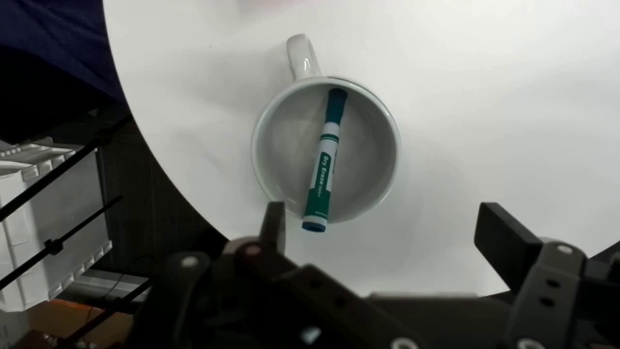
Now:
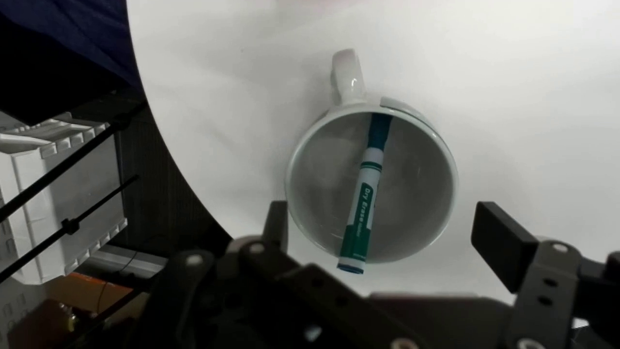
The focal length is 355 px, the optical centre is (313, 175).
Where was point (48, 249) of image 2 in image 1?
[30, 271]
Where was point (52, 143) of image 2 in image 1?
[33, 166]
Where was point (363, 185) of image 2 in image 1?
[322, 154]
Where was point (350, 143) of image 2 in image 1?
[312, 124]
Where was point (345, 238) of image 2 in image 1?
[308, 200]
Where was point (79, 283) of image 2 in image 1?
[63, 310]
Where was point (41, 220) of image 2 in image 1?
[24, 244]
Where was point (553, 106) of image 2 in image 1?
[484, 80]
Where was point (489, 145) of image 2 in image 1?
[435, 118]
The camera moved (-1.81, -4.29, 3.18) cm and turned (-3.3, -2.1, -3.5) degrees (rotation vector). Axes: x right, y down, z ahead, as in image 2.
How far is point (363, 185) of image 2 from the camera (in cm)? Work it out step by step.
Match in image 1: (322, 154)
Lens distortion: small
With the camera's turn undone = (322, 154) rotated by (3.3, 2.1, 3.5) degrees = (337, 134)
Shift in y = 134 - 185 = -51 px
Pixels from centre = 134 - 175 = -41 px
Depth = (focal length × move down - pixels from centre × move ahead) / shift = (355 × (-4.29) - (-41) × 3.18) / (-51) = (-1522.95 - (-130.38)) / (-51) = -1392.57 / (-51) = 27.3 cm
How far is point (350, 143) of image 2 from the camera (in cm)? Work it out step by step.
Match in image 1: (312, 124)
Lens distortion: small
With the camera's turn undone = (312, 124) rotated by (3.3, 2.1, 3.5) degrees = (329, 103)
Shift in y = 103 - 143 = -40 px
Pixels from centre = 103 - 175 = -72 px
Depth = (focal length × move down - pixels from centre × move ahead) / shift = (355 × (-4.29) - (-72) × 3.18) / (-40) = (-1522.95 - (-228.96)) / (-40) = -1293.99 / (-40) = 32.3 cm
